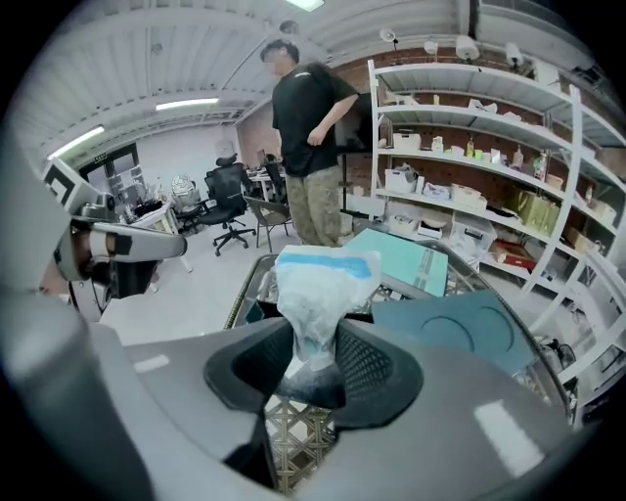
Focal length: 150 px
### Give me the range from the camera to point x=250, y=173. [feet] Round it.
Looks like 10 feet.

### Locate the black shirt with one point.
x=313, y=150

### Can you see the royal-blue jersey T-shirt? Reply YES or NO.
NO

